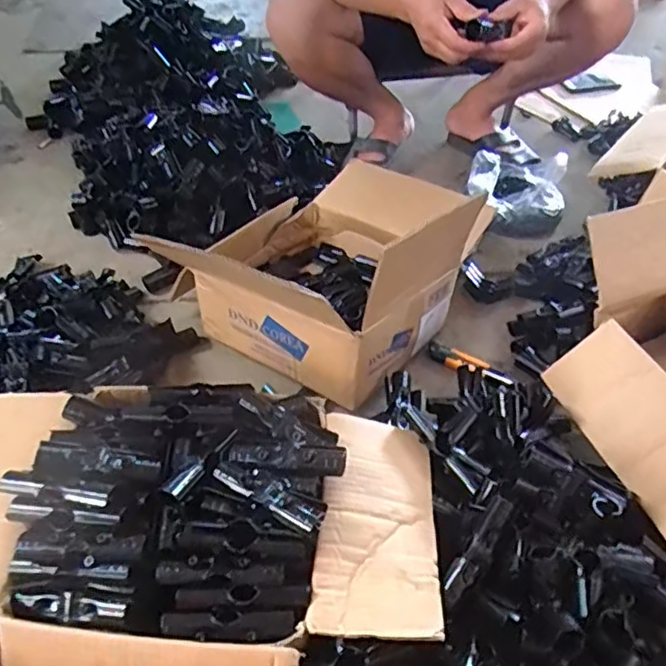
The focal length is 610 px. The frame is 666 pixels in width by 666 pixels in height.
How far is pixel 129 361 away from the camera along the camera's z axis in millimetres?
941

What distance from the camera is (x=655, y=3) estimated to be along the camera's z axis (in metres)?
2.255

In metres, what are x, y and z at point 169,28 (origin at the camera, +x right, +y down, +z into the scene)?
(-0.397, -0.741, 1.488)

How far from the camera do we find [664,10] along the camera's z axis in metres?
2.245

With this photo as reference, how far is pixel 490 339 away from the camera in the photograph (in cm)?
104.4

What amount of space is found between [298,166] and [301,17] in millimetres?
280

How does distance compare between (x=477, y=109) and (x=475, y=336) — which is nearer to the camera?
(x=475, y=336)

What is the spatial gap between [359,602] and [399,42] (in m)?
1.031

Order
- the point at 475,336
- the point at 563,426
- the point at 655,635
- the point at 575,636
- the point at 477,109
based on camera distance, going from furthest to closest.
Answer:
the point at 477,109, the point at 475,336, the point at 563,426, the point at 655,635, the point at 575,636

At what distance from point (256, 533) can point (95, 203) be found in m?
0.833

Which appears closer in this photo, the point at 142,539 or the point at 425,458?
the point at 142,539

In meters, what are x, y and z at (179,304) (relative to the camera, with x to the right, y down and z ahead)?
(-0.273, -0.051, 1.089)

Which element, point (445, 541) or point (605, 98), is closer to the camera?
point (445, 541)

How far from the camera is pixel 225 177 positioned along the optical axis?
111.7cm

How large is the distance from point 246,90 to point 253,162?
19.69 inches

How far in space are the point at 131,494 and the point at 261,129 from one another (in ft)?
2.679

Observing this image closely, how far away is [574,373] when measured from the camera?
34.41 inches

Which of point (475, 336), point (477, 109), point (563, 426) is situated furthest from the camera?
point (477, 109)

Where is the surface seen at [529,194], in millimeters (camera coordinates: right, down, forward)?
(391, -276, 1219)

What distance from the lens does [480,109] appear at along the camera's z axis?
137.8 cm

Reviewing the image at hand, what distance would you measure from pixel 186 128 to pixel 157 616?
2.868ft

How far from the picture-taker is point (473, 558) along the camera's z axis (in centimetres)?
66.5

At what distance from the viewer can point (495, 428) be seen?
799 millimetres
